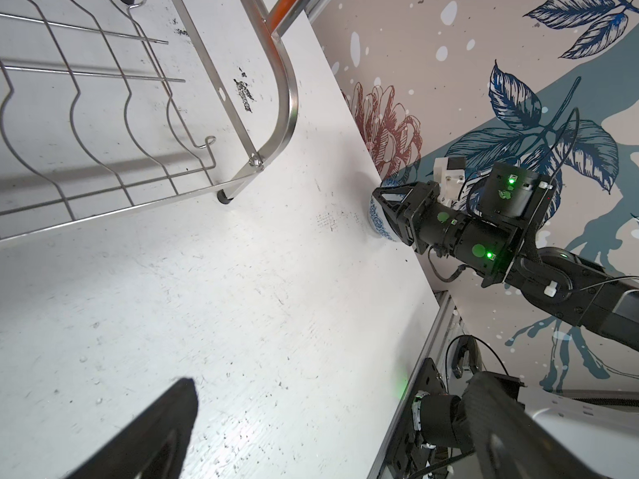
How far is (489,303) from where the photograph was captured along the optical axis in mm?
639

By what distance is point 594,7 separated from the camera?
0.391 m

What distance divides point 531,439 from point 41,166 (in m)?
0.315

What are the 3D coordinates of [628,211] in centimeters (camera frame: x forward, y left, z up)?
(44.3, -52.0, 4.4)

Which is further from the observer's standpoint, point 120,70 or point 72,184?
point 120,70

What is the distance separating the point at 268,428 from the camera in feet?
0.912

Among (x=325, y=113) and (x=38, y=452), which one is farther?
(x=325, y=113)

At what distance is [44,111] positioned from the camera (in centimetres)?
22.6

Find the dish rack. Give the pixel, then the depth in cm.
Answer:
(291,105), 22.0 cm

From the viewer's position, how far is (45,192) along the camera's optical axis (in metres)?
0.214

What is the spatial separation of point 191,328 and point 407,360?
0.363 meters

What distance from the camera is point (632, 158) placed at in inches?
16.51

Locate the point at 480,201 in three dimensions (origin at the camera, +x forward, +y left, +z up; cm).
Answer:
(33.4, -19.9, 4.4)

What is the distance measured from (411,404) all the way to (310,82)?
0.550 meters

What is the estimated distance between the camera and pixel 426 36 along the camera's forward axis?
0.536 metres

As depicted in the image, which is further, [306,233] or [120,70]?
[306,233]

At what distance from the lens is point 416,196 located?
0.386 m

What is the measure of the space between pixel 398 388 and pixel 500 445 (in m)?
0.400
